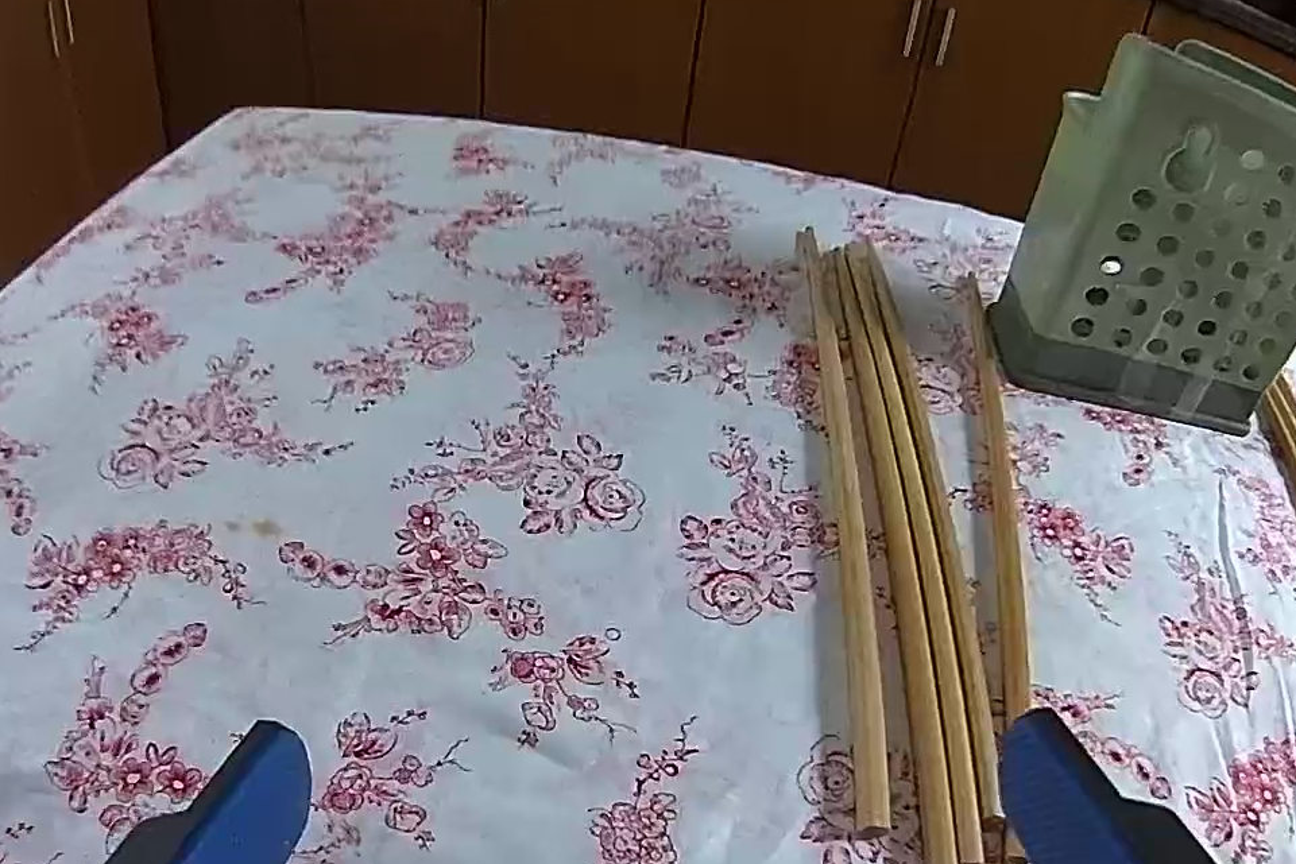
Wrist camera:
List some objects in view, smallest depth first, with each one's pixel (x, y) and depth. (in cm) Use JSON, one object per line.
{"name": "wooden chopstick", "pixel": [986, 810], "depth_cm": 16.6}
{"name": "wooden chopstick", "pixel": [869, 727], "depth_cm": 18.0}
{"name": "wooden chopstick", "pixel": [1013, 628], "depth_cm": 20.5}

